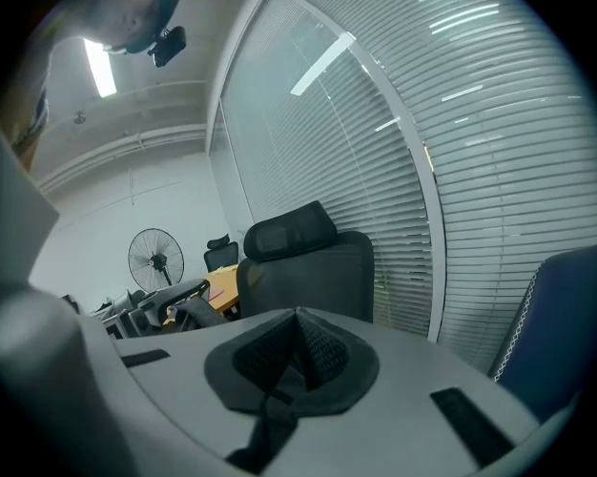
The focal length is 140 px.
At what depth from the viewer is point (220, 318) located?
14.7 centimetres

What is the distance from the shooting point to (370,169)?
0.375m

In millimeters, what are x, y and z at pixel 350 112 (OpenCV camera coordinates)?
(160, -389, 342)

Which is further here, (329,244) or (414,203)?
(329,244)

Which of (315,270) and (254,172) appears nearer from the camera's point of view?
(315,270)

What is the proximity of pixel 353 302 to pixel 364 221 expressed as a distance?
259mm

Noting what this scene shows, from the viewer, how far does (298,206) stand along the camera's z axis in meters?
0.682

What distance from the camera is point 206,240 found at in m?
1.964

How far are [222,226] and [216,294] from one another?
1.673m

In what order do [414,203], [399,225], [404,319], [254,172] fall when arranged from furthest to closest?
1. [254,172]
2. [404,319]
3. [399,225]
4. [414,203]

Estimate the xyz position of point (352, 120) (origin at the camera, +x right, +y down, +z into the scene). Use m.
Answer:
(0.165, -0.361, 0.351)

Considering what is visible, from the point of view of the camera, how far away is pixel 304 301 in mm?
453

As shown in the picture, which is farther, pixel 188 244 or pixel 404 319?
pixel 188 244

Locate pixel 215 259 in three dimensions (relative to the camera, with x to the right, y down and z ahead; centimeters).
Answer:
(-109.8, 27.3, 173.8)

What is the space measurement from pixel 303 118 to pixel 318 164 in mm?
206

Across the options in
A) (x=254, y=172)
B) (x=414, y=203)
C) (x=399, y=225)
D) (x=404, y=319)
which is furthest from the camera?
(x=254, y=172)

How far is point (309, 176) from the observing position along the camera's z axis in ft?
1.866

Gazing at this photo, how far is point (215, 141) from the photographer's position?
4.789 feet

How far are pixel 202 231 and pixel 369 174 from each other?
2.280 m

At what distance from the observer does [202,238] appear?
1.940 m

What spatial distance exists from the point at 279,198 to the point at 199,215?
5.970 ft

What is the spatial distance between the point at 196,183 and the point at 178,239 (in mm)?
920

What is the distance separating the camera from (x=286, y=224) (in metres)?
0.540
